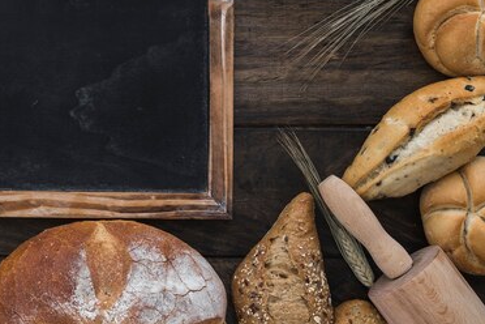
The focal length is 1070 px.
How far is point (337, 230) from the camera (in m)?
0.981
